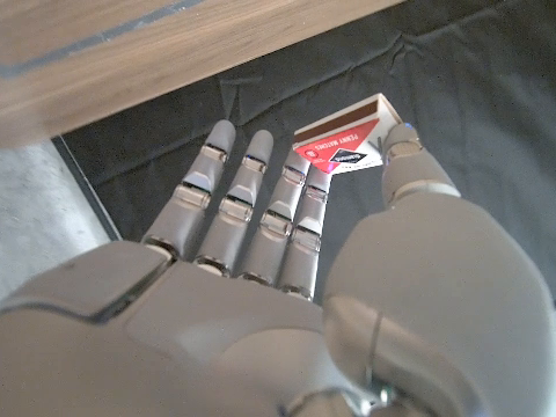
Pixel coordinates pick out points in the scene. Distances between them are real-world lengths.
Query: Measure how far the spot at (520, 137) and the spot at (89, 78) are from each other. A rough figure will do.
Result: 90 cm.
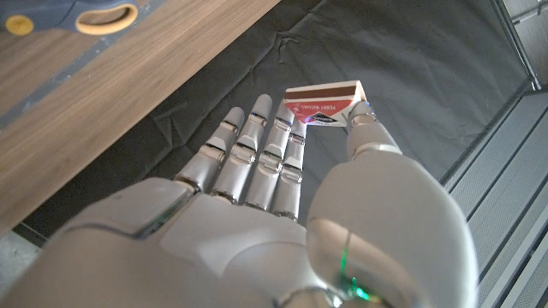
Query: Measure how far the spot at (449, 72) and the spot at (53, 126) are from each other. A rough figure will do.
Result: 111 cm.
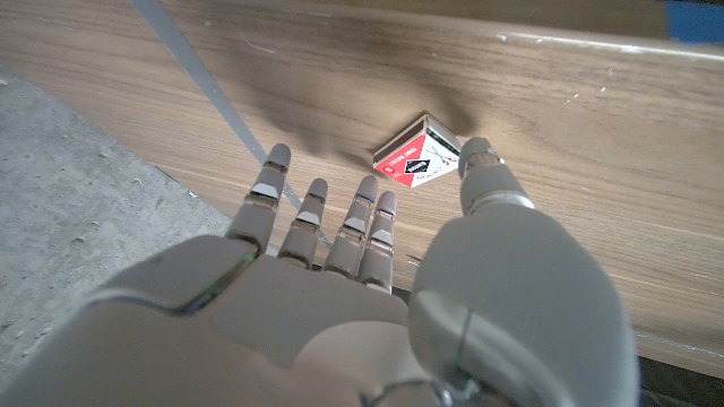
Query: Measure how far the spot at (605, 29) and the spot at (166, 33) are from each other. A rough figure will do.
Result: 20 cm.
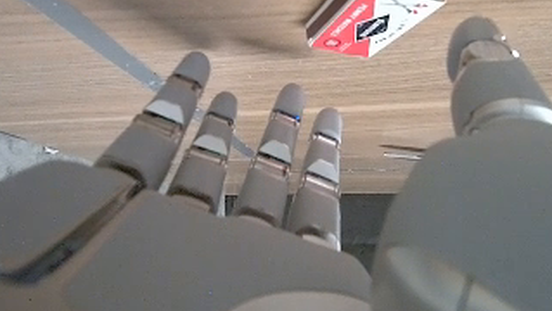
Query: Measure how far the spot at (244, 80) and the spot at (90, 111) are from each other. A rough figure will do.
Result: 15 cm.
